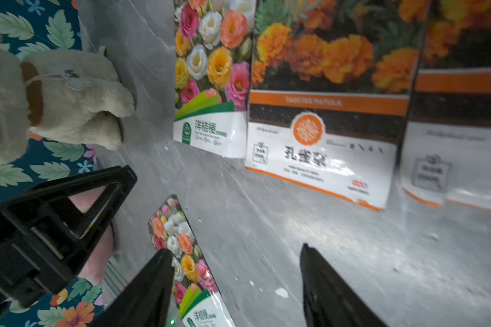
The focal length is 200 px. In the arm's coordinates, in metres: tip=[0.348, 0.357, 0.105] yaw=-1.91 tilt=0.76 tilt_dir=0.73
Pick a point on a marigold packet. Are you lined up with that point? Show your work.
Marigold packet: at (338, 34)
Where the gripper would land if it went straight down: (304, 201)
Gap right in the picture: about 0.018 m
Gap up in the picture: about 0.118 m
Picture right, in the arm's axes = (cos(yaw), sin(yaw)) = (cos(-1.91), sin(-1.91)) = (-0.333, -0.943)
Picture up, in the arm's axes = (-sin(yaw), cos(yaw)) = (0.943, -0.333)
Move = gap right * picture right + gap up * picture up = 0.018 * (-0.333, -0.943) + 0.118 * (0.943, -0.333) = (0.105, -0.056) m
Goal = tip + move = (0.348, 0.357) + (0.105, -0.056) = (0.453, 0.301) m
Distance to move = sqrt(0.105^2 + (-0.056)^2) = 0.119 m
Lined up (within 0.02 m)? 0.119 >= 0.02, so no
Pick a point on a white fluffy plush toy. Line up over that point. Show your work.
White fluffy plush toy: at (60, 96)
Where the gripper would land if it went straight down: (304, 201)
Gap right in the picture: about -0.298 m
Gap up in the picture: about 0.091 m
Picture right, in the arm's axes = (cos(yaw), sin(yaw)) = (cos(-1.91), sin(-1.91)) = (-0.333, -0.943)
Picture up, in the arm's axes = (-sin(yaw), cos(yaw)) = (0.943, -0.333)
Move = gap right * picture right + gap up * picture up = -0.298 * (-0.333, -0.943) + 0.091 * (0.943, -0.333) = (0.185, 0.251) m
Goal = tip + move = (0.348, 0.357) + (0.185, 0.251) = (0.533, 0.608) m
Distance to move = sqrt(0.185^2 + 0.251^2) = 0.312 m
Lined up before the move (within 0.02 m)? 0.312 >= 0.02, so no
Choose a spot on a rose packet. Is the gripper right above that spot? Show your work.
Rose packet: at (215, 1)
Where the gripper would land if it went straight down: (304, 201)
Gap right in the picture: about -0.093 m
Gap up in the picture: about 0.172 m
Picture right, in the arm's axes = (cos(yaw), sin(yaw)) = (cos(-1.91), sin(-1.91)) = (-0.333, -0.943)
Picture up, in the arm's axes = (-sin(yaw), cos(yaw)) = (0.943, -0.333)
Move = gap right * picture right + gap up * picture up = -0.093 * (-0.333, -0.943) + 0.172 * (0.943, -0.333) = (0.193, 0.030) m
Goal = tip + move = (0.348, 0.357) + (0.193, 0.030) = (0.541, 0.387) m
Distance to move = sqrt(0.193^2 + 0.030^2) = 0.195 m
Lined up (within 0.02 m)? 0.195 >= 0.02, so no
